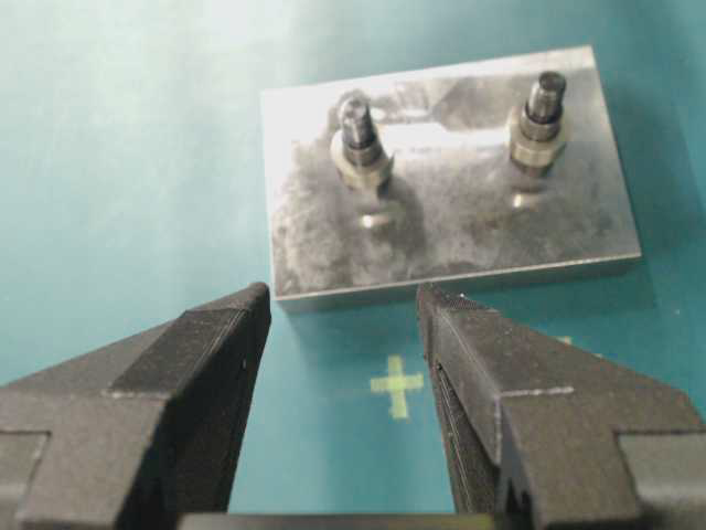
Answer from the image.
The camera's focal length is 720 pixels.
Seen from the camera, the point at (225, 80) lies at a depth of 36cm.
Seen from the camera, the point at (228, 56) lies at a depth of 37cm.
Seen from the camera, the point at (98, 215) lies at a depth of 35cm.
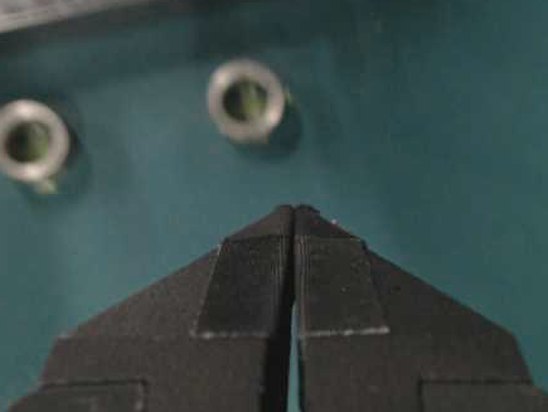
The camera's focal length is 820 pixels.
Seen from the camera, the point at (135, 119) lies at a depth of 27cm.
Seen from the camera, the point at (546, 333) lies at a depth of 26cm.
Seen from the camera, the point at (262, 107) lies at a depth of 27cm.
